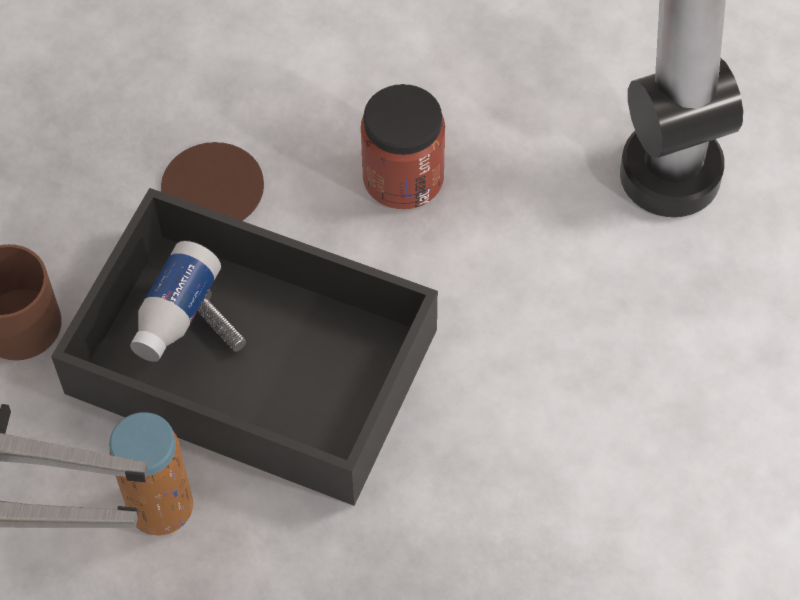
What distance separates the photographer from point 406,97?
179.6cm

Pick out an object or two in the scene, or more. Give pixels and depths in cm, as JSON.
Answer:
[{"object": "coaster", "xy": [216, 179], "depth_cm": 187.7}, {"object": "jar", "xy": [403, 146], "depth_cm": 176.8}]

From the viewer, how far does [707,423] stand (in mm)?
1740

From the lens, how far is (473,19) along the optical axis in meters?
1.982

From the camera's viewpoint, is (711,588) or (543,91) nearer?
(711,588)

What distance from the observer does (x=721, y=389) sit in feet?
5.768

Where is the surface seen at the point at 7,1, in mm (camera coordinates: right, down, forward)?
(-423, -322, 1999)

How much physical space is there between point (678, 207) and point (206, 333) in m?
0.480

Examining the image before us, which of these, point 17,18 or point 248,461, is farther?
point 17,18

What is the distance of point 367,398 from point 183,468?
0.211 m

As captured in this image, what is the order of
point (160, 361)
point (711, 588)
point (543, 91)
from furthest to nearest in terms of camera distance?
point (543, 91) → point (160, 361) → point (711, 588)

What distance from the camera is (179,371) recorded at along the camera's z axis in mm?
1768

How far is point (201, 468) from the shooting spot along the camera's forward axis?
5.645ft

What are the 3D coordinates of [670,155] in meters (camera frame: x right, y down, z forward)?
(0.262, -0.140, 1.798)

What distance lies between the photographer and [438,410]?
174.9 centimetres

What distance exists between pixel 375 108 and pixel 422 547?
425 mm

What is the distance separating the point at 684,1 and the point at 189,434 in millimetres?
596

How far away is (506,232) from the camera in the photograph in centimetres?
184.8
